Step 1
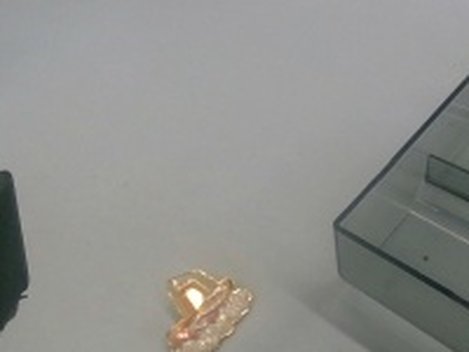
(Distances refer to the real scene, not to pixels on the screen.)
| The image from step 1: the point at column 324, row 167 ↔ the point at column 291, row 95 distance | 0.055 metres |
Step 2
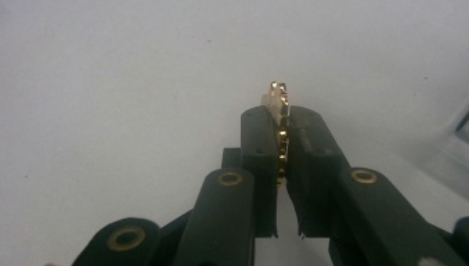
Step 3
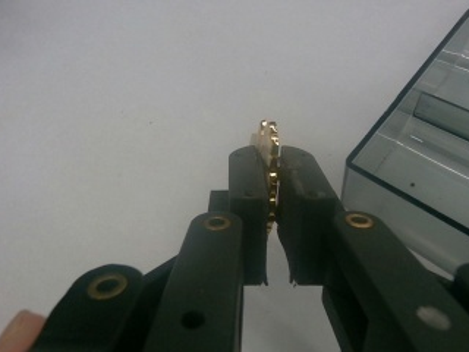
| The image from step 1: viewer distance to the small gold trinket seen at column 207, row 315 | 0.194 metres |
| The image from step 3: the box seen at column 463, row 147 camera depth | 0.139 metres |
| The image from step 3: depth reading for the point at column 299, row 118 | 0.171 metres |
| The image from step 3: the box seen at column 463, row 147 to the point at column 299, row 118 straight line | 0.078 metres |
